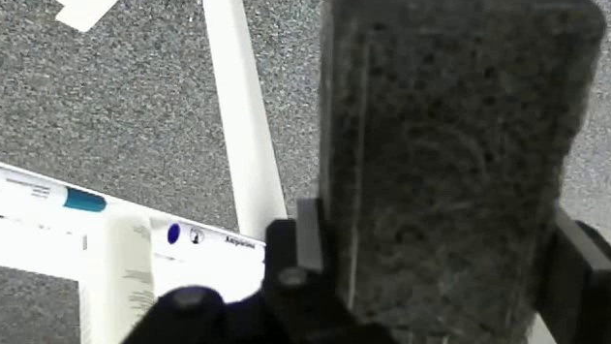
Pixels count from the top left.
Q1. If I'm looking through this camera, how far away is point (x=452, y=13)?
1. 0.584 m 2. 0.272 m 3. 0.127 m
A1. 3

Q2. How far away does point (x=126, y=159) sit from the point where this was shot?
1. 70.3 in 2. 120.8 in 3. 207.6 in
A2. 1

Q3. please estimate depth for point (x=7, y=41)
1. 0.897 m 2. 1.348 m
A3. 2

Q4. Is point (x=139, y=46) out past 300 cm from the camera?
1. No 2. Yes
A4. 1

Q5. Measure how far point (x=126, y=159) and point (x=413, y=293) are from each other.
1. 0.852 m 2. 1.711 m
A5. 2

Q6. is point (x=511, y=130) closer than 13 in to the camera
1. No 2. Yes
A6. 2

